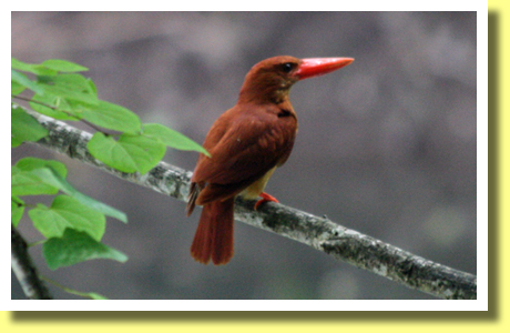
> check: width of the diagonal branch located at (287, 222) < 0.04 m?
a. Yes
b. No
a
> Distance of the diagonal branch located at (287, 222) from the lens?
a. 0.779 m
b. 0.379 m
a
